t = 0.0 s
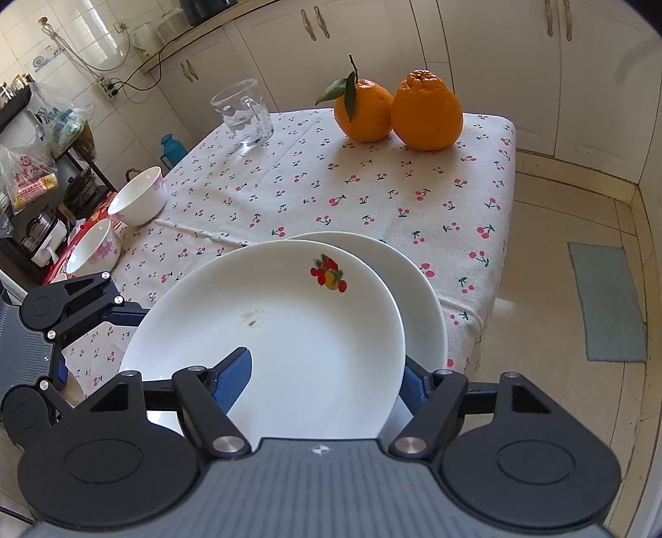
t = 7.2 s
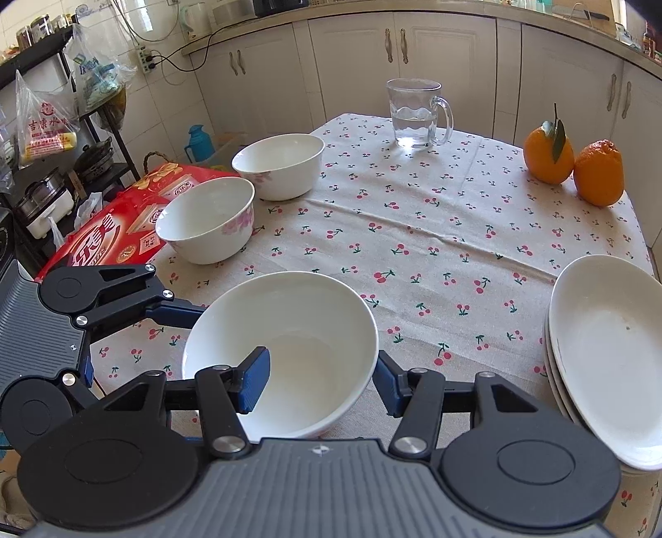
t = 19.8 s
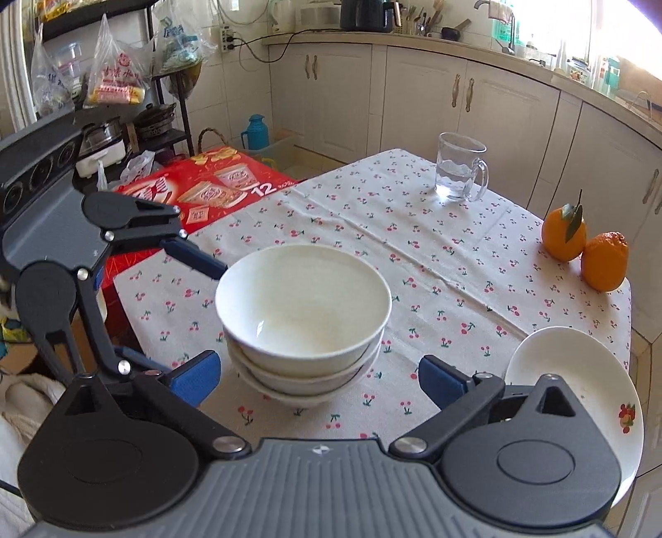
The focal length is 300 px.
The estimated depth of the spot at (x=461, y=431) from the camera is six centimetres.
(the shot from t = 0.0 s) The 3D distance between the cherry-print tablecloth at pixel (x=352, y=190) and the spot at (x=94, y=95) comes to one hundred eighty-three centimetres.
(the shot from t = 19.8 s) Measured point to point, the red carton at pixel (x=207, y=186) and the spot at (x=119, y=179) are seventy-two centimetres apart.
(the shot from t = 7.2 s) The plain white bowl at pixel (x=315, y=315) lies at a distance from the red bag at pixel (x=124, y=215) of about fifty centimetres.
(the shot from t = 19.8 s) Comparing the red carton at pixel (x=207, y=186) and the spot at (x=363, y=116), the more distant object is the spot at (x=363, y=116).
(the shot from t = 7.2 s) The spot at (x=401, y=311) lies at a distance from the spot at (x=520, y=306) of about ten centimetres.
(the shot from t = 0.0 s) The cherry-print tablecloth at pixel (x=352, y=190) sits thirty-one centimetres from the camera.
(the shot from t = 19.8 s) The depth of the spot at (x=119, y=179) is ninety-five centimetres.
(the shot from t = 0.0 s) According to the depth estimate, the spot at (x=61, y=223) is one hundred four centimetres from the camera.
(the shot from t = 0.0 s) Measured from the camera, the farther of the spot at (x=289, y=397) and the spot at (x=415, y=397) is the spot at (x=289, y=397).
